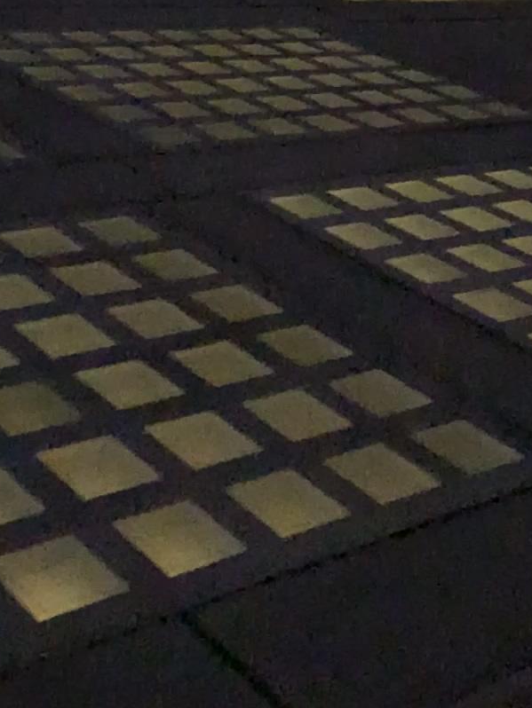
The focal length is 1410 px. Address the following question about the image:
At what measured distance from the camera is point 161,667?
2.32m

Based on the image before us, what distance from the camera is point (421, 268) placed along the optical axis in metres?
4.19

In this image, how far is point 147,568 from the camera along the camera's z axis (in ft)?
8.40

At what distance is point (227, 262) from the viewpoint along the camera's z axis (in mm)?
3985

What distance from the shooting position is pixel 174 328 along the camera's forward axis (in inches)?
139

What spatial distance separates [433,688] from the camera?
7.83ft

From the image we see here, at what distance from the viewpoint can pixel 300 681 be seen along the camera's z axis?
7.70 ft

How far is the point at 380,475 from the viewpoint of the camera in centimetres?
301
